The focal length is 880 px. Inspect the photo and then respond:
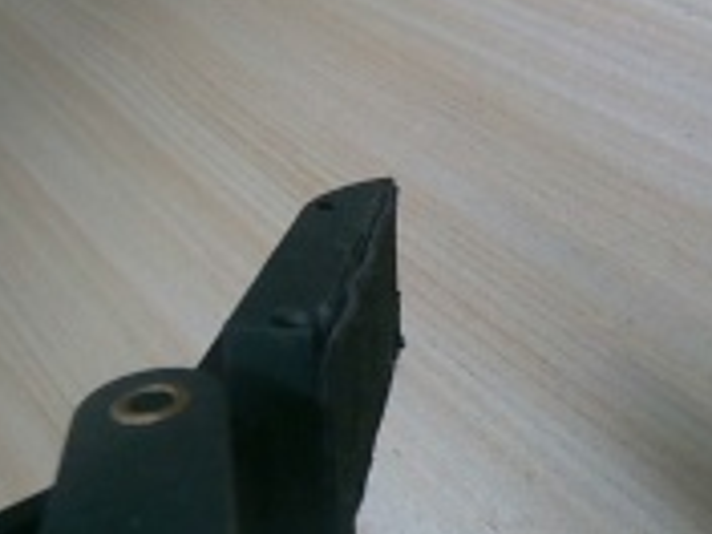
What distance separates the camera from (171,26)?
9.80 inches

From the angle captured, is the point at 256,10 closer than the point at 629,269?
No

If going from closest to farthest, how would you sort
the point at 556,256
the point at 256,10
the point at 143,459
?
the point at 143,459 < the point at 556,256 < the point at 256,10

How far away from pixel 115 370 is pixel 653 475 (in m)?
0.12

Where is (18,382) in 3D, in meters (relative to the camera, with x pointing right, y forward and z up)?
(-0.076, 0.223, -0.026)

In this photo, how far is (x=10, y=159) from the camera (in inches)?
10.28

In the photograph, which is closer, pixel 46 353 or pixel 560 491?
pixel 560 491

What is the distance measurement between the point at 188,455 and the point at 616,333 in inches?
3.98

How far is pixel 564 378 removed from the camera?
15.2 cm

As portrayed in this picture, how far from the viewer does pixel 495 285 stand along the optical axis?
16.6cm

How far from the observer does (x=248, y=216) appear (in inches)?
8.10

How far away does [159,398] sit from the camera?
74 mm

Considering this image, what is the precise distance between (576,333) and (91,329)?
11.7 cm

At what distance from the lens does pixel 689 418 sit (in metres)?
0.14

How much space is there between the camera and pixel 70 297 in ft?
0.74

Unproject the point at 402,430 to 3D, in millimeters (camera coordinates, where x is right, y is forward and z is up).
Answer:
(9, 165, -30)

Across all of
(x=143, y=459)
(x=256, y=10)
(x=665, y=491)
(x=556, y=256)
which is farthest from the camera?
(x=256, y=10)

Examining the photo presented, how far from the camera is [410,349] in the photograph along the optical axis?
0.561ft

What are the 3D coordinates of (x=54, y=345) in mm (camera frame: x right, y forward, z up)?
(-68, 221, -18)

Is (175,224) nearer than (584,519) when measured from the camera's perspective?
No

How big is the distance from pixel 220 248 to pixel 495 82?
7.2 centimetres

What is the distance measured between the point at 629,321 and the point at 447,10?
0.09 meters

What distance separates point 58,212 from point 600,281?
148 mm
